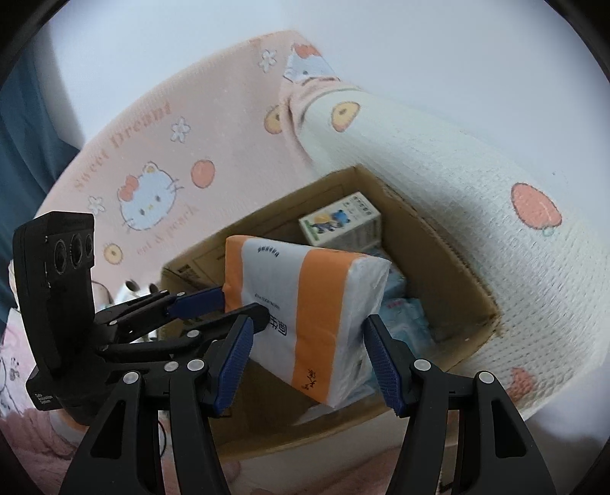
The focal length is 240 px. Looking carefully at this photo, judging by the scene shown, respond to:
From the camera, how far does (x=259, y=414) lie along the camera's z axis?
26.2 cm

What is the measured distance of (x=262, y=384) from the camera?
29.1 cm

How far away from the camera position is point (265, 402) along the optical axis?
0.274m

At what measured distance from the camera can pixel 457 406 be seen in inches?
2.32

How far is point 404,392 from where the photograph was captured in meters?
0.065

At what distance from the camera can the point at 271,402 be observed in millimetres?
273

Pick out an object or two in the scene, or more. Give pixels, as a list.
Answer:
- pink Hello Kitty blanket (153,164)
- box (439,248)
- pack (305,316)

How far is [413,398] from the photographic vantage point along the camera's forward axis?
0.062 m
